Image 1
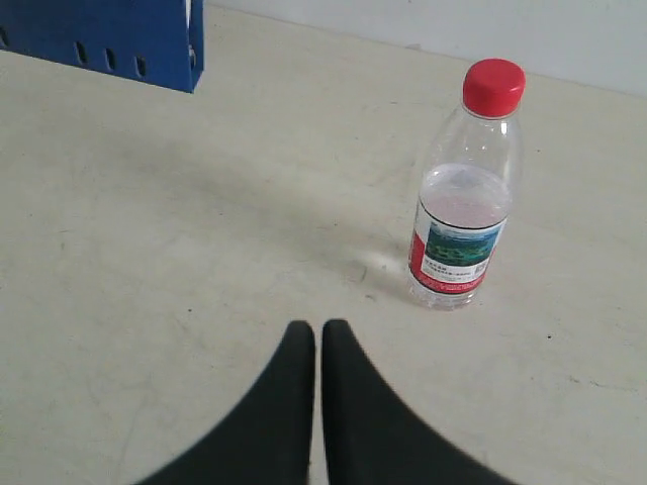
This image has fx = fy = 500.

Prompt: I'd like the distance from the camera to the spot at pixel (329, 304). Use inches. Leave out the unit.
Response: 17.6

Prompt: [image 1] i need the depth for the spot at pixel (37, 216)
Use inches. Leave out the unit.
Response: 20.8

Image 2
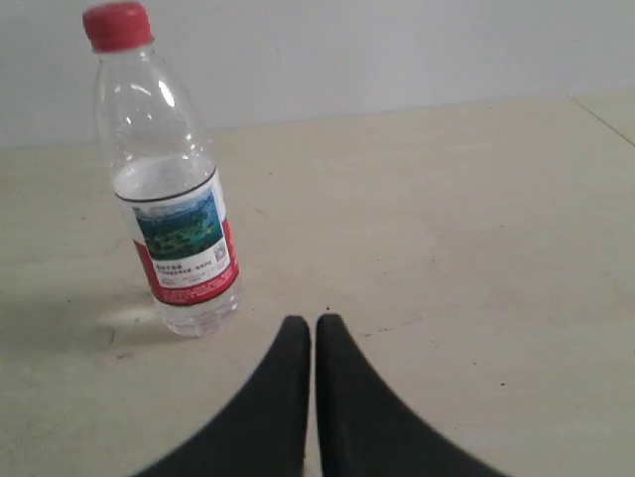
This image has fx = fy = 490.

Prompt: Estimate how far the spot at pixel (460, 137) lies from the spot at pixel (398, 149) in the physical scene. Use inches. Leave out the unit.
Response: 3.2

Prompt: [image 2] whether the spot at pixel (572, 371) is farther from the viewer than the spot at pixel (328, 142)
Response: No

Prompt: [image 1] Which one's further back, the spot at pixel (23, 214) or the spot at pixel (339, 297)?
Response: spot at pixel (23, 214)

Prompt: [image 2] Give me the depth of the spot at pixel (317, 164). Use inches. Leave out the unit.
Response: 22.5

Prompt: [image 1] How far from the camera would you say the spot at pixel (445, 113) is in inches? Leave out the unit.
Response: 23.9

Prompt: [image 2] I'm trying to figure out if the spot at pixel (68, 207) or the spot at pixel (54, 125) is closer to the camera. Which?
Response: spot at pixel (68, 207)

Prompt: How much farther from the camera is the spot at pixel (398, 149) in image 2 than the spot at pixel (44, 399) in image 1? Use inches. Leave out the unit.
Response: 7.1

